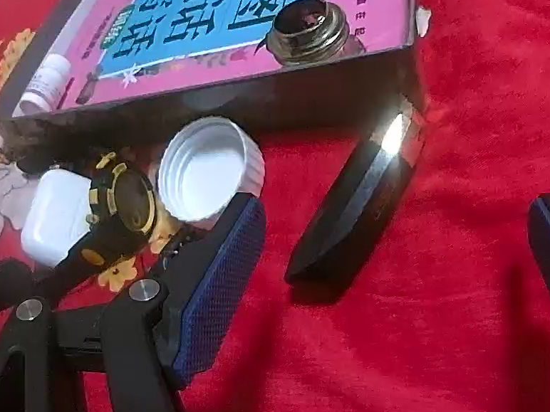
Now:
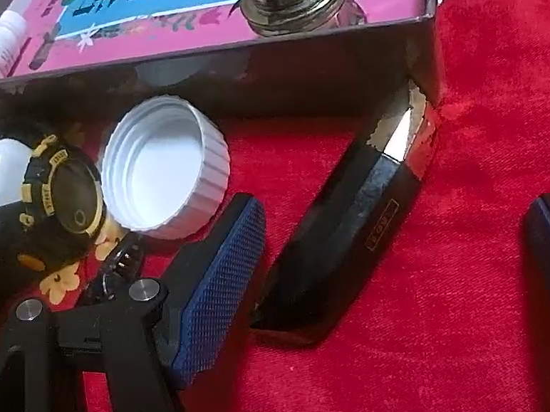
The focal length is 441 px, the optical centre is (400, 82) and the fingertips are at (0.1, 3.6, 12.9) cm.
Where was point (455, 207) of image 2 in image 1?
[438, 184]
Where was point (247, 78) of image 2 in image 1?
[274, 99]
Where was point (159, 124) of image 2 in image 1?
[206, 139]
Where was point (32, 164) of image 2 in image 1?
[97, 174]
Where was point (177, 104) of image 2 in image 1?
[221, 123]
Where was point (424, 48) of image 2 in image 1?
[410, 68]
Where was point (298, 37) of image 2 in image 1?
[312, 66]
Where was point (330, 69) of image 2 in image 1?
[339, 88]
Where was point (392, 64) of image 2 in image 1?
[385, 82]
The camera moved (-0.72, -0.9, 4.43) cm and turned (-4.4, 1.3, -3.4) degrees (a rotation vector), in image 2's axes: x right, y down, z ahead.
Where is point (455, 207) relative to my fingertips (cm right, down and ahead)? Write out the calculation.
Same point in image 1: (438, 184)
Lens distortion: small
Without the rotation = (438, 184) rotated by (4.4, -1.3, 3.4) degrees = (422, 150)
Parallax in y = 150 - 207 = -57 px
Pixels from centre = 150 - 82 = 68 px
Depth = (focal length * move down - pixels from centre * move ahead) / parallax = (441 * (-0.9) - 68 * 4.43) / (-57) = (-396.9 - 301.24) / (-57) = -698.14 / (-57) = 12.2 cm
Right of the camera ≈ 1.6 cm
Down from the camera ≈ 3.6 cm
From the fingertips = (right, down, depth) - fingertips = (1.6, 3.6, 12.2) - (0.1, 3.6, 12.9) = (1.5, 0.0, -0.7) cm
Between the fingers? yes
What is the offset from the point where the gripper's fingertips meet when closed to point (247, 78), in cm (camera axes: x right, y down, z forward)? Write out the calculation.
Same point in image 1: (274, 99)
Lens distortion: small
Without the rotation = (274, 99) rotated by (4.4, -1.3, 3.4) degrees = (263, 57)
Parallax in y = 57 - 78 = -21 px
Pixels from centre = 57 - 82 = -25 px
Depth = (focal length * move down - pixels from centre * move ahead) / parallax = (441 * (-0.9) - (-25) * 4.43) / (-21) = (-396.9 - (-110.75)) / (-21) = -286.15 / (-21) = 13.6 cm
Right of the camera ≈ -4.9 cm
Down from the camera ≈ -0.1 cm
From the fingertips = (right, down, depth) - fingertips = (-4.9, -0.1, 13.6) - (0.1, 3.6, 12.9) = (-5.0, -3.7, 0.7) cm
Between the fingers? no
